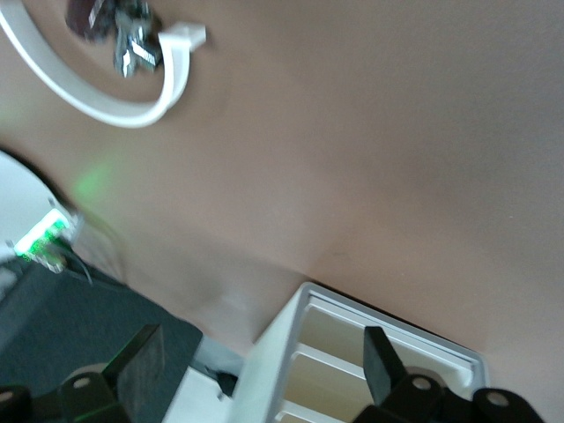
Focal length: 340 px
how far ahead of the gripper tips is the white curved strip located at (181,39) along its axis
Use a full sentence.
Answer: The fingertips would come level with the white curved strip located at (181,39) after a forward move of 3.6 inches.
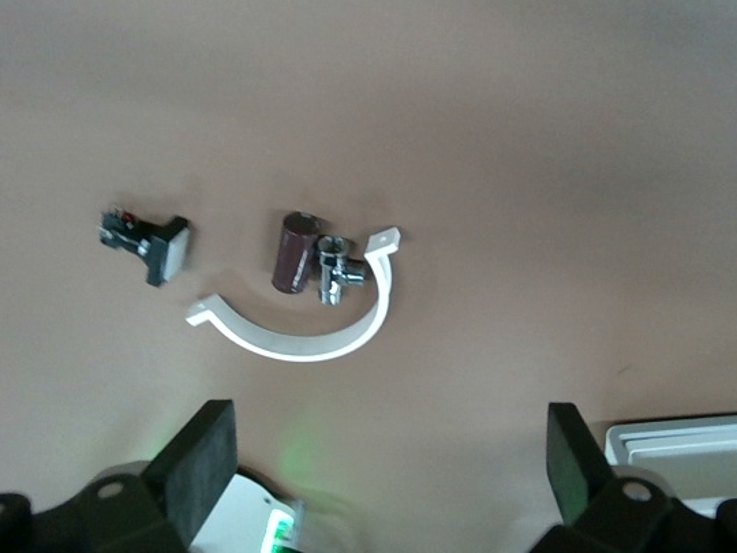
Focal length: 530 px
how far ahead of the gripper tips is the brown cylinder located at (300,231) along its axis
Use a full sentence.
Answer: The fingertips would come level with the brown cylinder located at (300,231) after a forward move of 9.3 inches.
